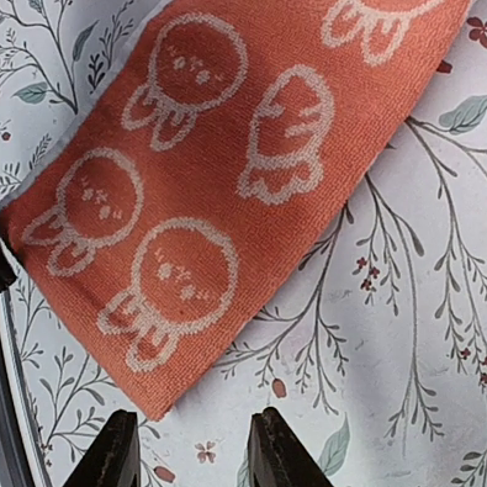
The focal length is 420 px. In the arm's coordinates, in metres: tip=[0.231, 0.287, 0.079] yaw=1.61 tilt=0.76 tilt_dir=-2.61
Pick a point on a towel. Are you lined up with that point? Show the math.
Towel: pixel (258, 94)
Going straight down, the gripper lands at: (268, 375)
Error right in the image: about 0.005 m (measured in the arm's xy plane; from this camera angle, the point appears left of the landing spot)
Error up in the image: about 0.113 m
Image right, in the arm's axes = (cos(yaw), sin(yaw)) = (cos(1.61), sin(1.61)) = (-0.039, 0.999)
Image up, in the arm's axes = (-sin(yaw), cos(yaw)) = (-0.999, -0.039)
Move = error right * image right + error up * image up = 0.005 * (-0.039, 0.999) + 0.113 * (-0.999, -0.039) = (-0.113, 0.001) m
Goal = tip + move = (0.231, 0.287) + (-0.113, 0.001) = (0.118, 0.288) m
Length of the move = sqrt((-0.113)^2 + 0.001^2) = 0.113 m
Lined up (within 0.02 m)? 0.113 >= 0.02, so no
